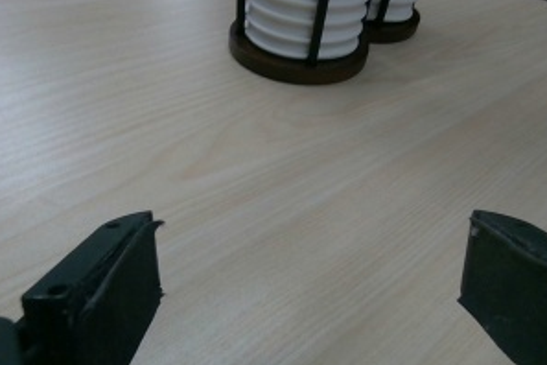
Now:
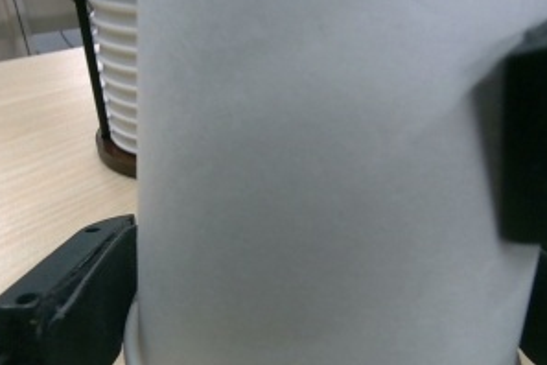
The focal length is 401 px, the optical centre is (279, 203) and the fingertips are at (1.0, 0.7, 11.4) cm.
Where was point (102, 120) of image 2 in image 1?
[239, 15]
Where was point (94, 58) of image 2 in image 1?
out of view
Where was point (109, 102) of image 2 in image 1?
out of view
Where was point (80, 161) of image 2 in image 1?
[210, 55]
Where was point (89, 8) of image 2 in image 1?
out of view
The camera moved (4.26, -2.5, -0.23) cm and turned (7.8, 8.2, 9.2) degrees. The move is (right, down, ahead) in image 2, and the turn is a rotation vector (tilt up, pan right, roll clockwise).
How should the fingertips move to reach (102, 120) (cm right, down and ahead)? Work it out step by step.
Same point in image 1: (239, 15)
Lens distortion: small
Corrected for the turn = (239, 15) rotated by (-7.8, -8.2, -9.2) degrees = (159, 86)
Shift in x = 159 - 102 = 57 px
Pixels from centre = 159 - 279 = -120 px
Depth = (focal length * move right - pixels from centre * move ahead) / shift = (401 * 4.26 - (-120) * (-0.23)) / 57 = (1708.26 - 27.6) / 57 = 1680.66 / 57 = 29.5 cm
Right of the camera = (x - centre x) * depth / focal length = (102 - 279) * 29.5 / 401 = -13.0 cm
Down from the camera = (y - centre y) * depth / focal length = (120 - 203) * 29.5 / 401 = -6.1 cm
Offset = (right, down, depth) - fingertips = (-13.0, -6.1, 29.5) - (1.0, 0.7, 11.4) = (-14.0, -6.8, 18.1) cm
Between the fingers? no
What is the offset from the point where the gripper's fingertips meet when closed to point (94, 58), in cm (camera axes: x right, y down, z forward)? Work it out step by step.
Same point in image 1: out of view, so can't triangulate
Depth by eye: about 26.5 cm
Right of the camera = (x - centre x) * depth / focal length = (94 - 279) * 26.5 / 401 = -12.2 cm
Down from the camera = (y - centre y) * depth / focal length = (58 - 203) * 26.5 / 401 = -9.6 cm
Offset = (right, down, depth) - fingertips = (-12.2, -9.6, 26.5) - (1.0, 0.7, 11.4) = (-13.2, -10.3, 15.1) cm
Between the fingers? no
